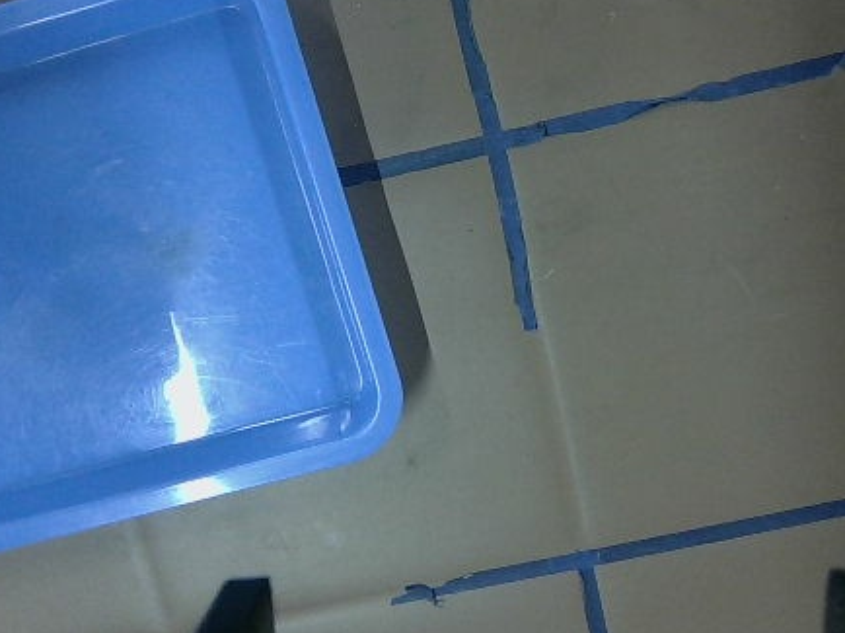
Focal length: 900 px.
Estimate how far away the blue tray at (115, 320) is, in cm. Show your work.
Physical size: about 26.5 cm
Opposite edges: (5, 4), (134, 514)
Size in the image = sqrt((134 - 5)^2 + (514 - 4)^2) = 526 px
Distance from the camera = focal length * physical size / size in the image = 900 * 26.5 / 526 = 45.3 cm
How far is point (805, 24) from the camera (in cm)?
44.8
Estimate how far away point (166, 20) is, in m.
0.450
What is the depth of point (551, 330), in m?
0.481
